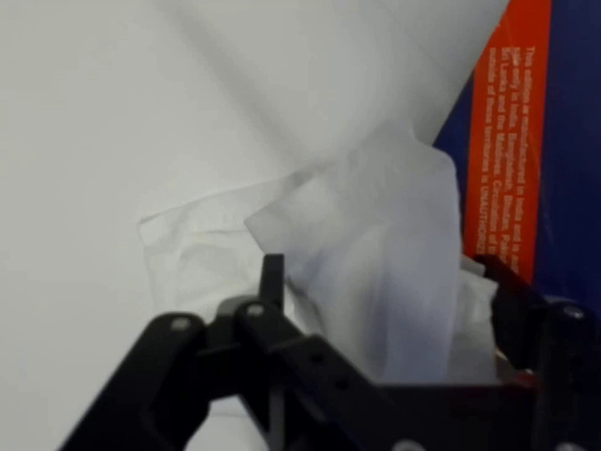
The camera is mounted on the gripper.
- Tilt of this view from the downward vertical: 13°
